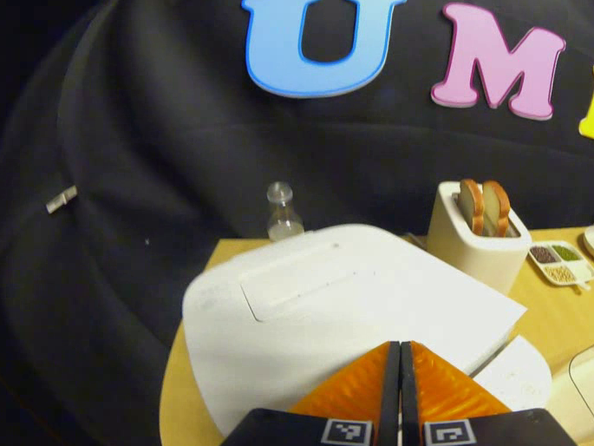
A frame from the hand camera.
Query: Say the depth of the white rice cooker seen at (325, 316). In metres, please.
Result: Looks like 0.191 metres.
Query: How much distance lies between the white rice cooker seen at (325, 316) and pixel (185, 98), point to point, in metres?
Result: It's about 0.560 metres.
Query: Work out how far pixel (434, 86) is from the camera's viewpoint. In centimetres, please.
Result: Approximately 45.2 centimetres.
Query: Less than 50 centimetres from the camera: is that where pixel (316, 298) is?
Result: yes
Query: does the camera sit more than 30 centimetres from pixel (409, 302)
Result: no
